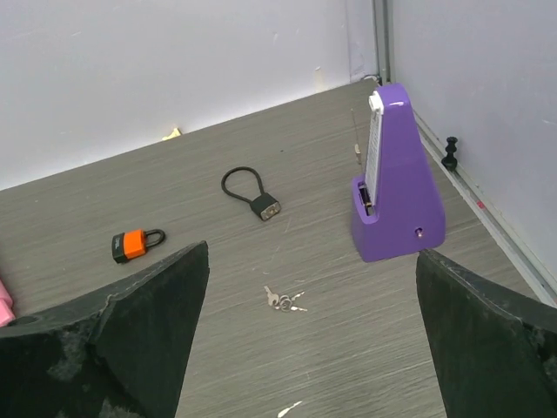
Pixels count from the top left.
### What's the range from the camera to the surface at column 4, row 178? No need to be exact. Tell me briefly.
Depth: 0.80 m.

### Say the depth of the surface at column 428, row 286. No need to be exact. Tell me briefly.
Its depth is about 0.13 m.

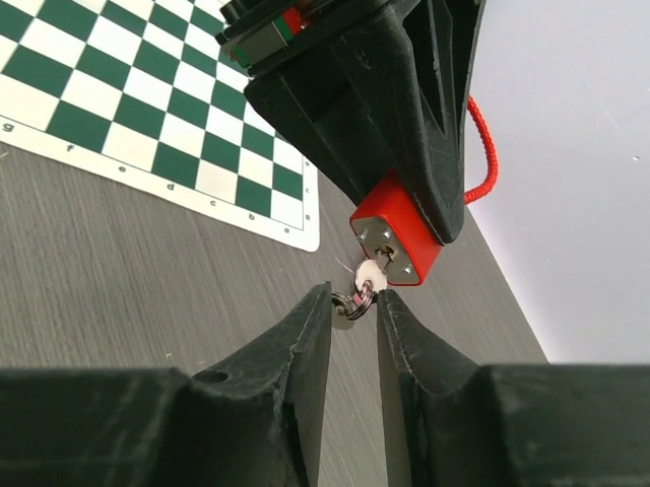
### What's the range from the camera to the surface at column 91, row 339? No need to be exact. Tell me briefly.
Depth: 0.28 m.

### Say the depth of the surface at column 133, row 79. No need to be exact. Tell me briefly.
Its depth is about 0.40 m.

